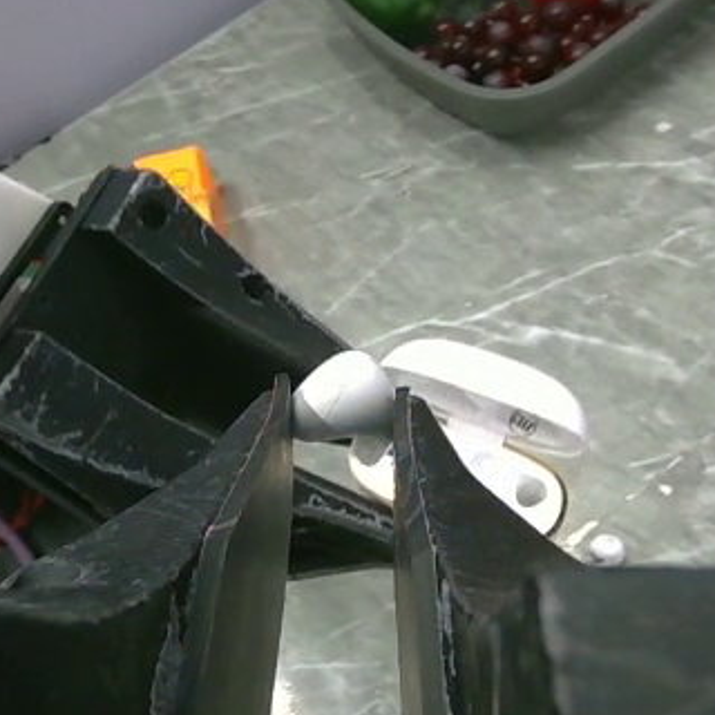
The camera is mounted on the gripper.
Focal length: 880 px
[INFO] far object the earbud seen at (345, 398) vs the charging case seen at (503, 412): the charging case
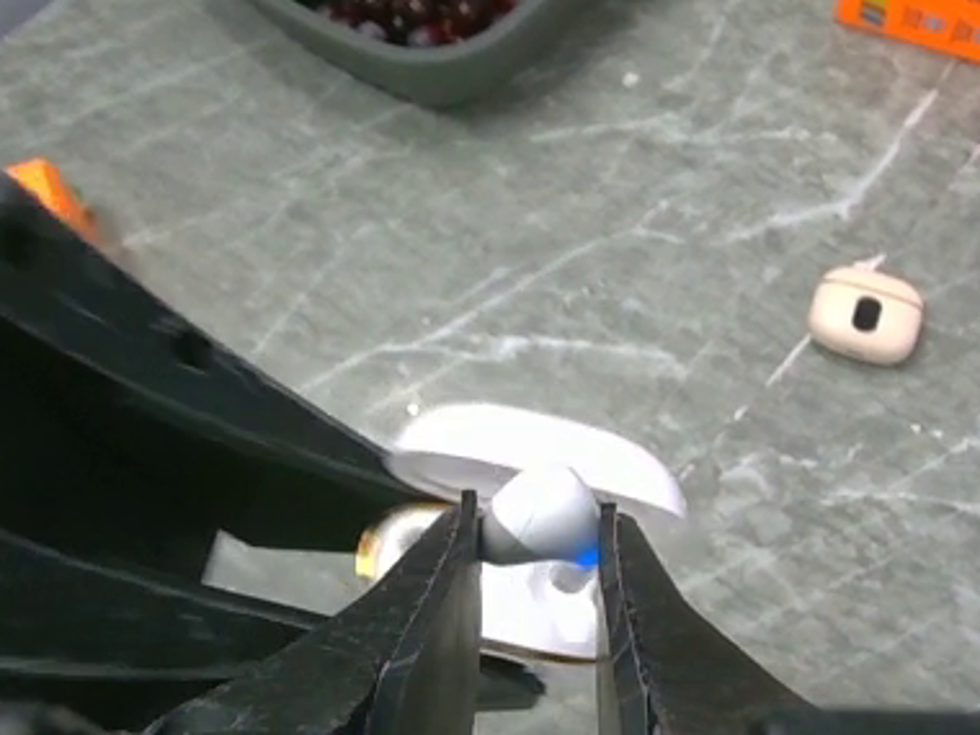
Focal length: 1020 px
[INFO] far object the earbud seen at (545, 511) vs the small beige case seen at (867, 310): the small beige case
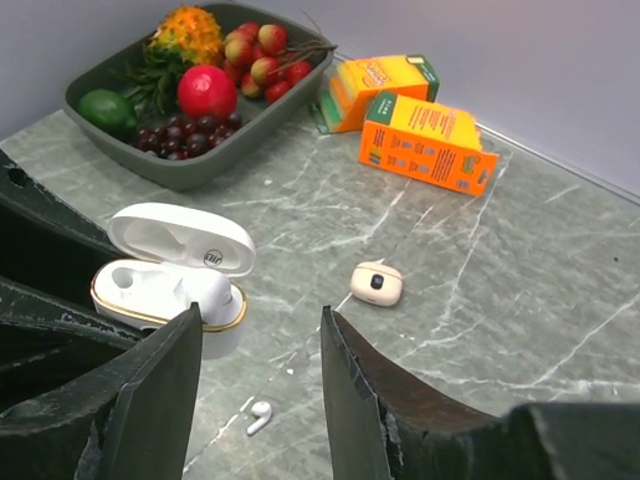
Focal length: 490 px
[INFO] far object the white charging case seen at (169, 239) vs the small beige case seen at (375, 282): the small beige case
